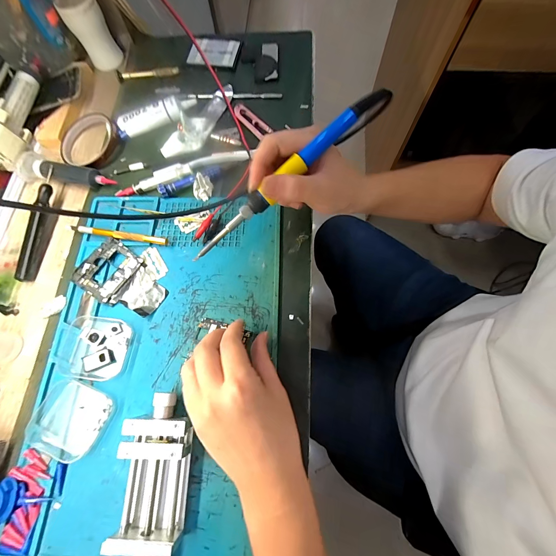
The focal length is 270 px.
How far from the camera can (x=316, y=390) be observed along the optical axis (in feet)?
1.53

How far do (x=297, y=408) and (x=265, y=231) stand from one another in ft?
0.65

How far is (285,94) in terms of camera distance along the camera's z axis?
1.317 ft

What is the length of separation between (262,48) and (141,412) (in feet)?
1.76

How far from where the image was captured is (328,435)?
453mm

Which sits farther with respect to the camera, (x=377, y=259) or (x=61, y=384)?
(x=377, y=259)

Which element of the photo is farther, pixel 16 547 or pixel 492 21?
pixel 492 21

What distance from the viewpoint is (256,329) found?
0.30m

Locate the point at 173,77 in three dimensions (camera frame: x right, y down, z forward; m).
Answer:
(-0.163, -0.313, 0.425)

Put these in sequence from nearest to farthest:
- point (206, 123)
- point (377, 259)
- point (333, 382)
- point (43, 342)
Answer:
1. point (43, 342)
2. point (206, 123)
3. point (333, 382)
4. point (377, 259)

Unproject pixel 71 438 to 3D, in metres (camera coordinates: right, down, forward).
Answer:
(-0.204, 0.158, 0.268)

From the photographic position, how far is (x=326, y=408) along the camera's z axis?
456 mm

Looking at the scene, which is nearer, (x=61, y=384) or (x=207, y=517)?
(x=207, y=517)

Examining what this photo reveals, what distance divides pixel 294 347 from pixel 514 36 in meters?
0.71

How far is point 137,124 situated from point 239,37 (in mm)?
228

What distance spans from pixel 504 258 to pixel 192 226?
112.6 centimetres

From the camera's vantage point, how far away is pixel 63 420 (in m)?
0.27

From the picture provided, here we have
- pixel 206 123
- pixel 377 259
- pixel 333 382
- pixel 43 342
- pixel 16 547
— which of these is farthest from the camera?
pixel 377 259

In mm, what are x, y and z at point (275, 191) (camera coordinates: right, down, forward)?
(-2, -71, 226)

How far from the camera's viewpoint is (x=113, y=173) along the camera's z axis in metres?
0.38

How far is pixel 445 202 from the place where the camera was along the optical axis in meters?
0.33

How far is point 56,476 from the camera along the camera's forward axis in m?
0.26

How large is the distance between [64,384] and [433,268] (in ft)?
1.98
